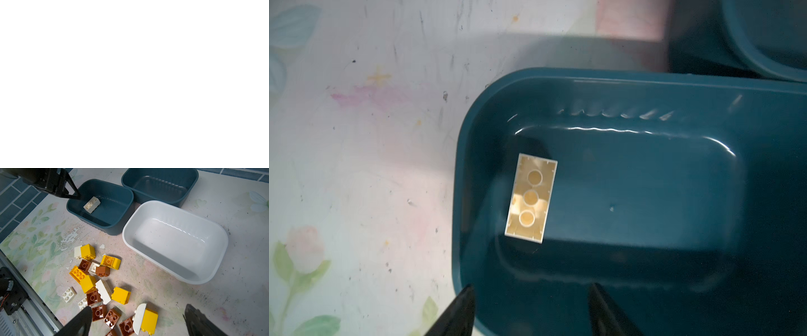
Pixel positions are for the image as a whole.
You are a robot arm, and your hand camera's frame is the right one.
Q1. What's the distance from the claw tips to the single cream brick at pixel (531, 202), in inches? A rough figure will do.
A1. 3

